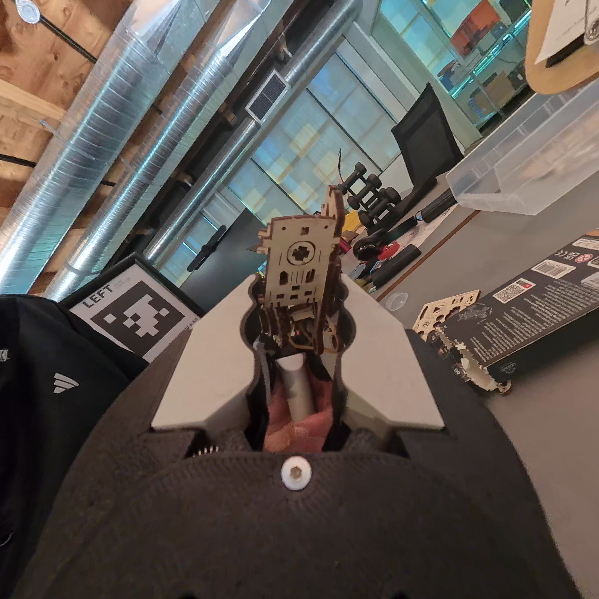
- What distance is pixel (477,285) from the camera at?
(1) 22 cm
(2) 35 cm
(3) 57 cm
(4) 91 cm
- (2)
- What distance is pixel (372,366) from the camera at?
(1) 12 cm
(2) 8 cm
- (2)
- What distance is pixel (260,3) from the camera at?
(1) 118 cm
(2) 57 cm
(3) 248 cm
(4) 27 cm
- (3)
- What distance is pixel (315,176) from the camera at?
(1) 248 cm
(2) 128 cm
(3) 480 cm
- (3)
